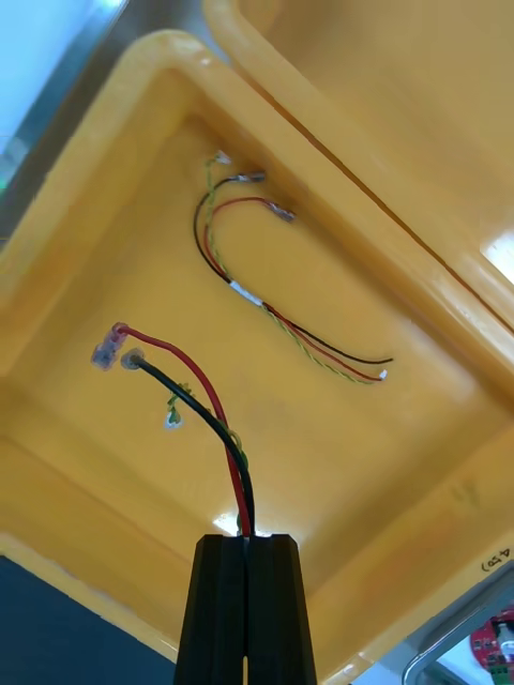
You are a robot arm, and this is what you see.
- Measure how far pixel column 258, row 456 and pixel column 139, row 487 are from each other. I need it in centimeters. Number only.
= 9.7
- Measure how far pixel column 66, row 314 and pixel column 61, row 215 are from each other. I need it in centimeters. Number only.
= 9.6
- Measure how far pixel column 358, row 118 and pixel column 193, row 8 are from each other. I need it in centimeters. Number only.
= 11.2
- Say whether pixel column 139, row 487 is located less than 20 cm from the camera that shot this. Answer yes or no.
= No.
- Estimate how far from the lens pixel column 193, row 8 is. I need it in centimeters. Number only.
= 23.6
